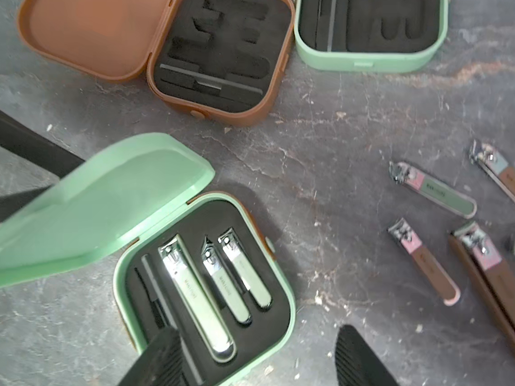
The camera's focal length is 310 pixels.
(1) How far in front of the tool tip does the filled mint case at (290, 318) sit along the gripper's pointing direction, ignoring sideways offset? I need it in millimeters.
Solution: ~83 millimetres
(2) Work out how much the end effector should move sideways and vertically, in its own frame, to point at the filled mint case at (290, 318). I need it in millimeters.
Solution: Right by 19 millimetres / down by 84 millimetres
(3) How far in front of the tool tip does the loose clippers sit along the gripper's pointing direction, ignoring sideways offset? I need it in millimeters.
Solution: ~74 millimetres
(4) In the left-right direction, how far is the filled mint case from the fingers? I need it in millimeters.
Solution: Right by 19 millimetres
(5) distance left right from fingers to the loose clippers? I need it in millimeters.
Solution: Right by 143 millimetres
